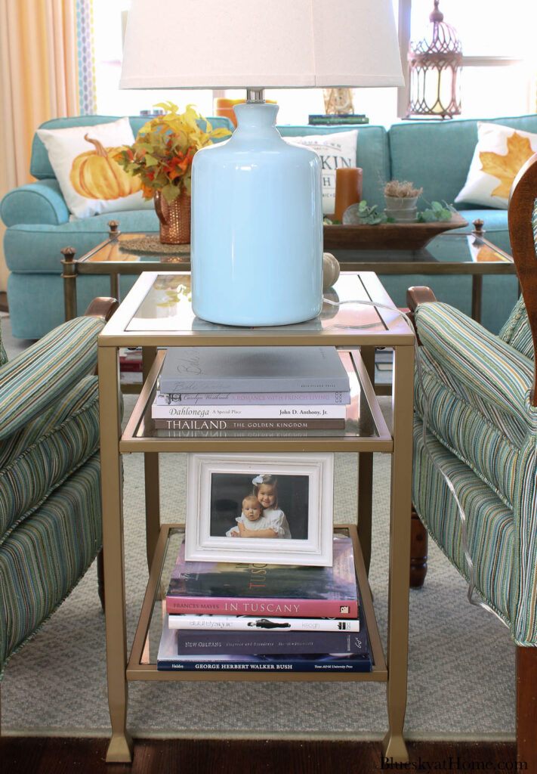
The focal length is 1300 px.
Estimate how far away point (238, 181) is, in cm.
174.2
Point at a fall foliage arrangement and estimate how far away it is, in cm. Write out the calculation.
Position in the image: (167, 150)
Opposite edges: (140, 183), (199, 115)
Size in the image = sqrt((199 - 140)^2 + (183 - 115)^2) = 90 px
Physical size: about 20.5 cm
Distance = focal length * physical size / size in the image = 1300 * 20.5 / 90 = 296.1 cm
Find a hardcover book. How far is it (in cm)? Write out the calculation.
Position in the image: (257, 660)
Opposite edges: (158, 655), (371, 665)
Size in the image = sqrt((371 - 158)^2 + (665 - 655)^2) = 213 px
Physical size: about 30.7 cm
Distance = focal length * physical size / size in the image = 1300 * 30.7 / 213 = 187.4 cm
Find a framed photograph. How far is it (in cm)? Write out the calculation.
Position in the image: (259, 509)
Opposite edges: (186, 507), (332, 509)
Size in the image = sqrt((332 - 186)^2 + (509 - 507)^2) = 146 px
Physical size: about 21.3 cm
Distance = focal length * physical size / size in the image = 1300 * 21.3 / 146 = 189.7 cm
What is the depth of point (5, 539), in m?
1.834
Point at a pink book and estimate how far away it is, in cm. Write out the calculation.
Position in the image: (266, 586)
Opposite edges: (168, 589), (355, 585)
Size in the image = sqrt((355 - 168)^2 + (589 - 585)^2) = 187 px
Physical size: about 27.4 cm
Distance = focal length * physical size / size in the image = 1300 * 27.4 / 187 = 190.5 cm
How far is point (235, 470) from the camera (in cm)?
188.7
